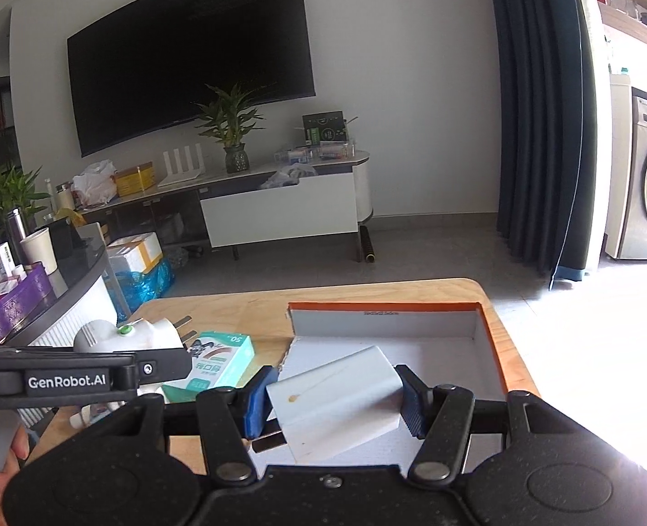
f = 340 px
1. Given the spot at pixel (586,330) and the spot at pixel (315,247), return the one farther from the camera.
The spot at pixel (315,247)
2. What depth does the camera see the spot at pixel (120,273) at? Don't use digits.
One hundred twenty-one centimetres
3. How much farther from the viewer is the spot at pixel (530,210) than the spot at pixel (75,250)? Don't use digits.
Forty-one centimetres
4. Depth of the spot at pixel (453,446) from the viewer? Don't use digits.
Six centimetres
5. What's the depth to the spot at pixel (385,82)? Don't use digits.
One hundred thirty-nine centimetres
